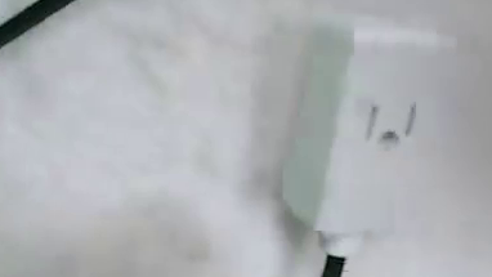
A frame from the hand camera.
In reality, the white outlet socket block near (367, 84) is 0.032 metres wide.
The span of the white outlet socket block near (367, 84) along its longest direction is 0.062 metres.
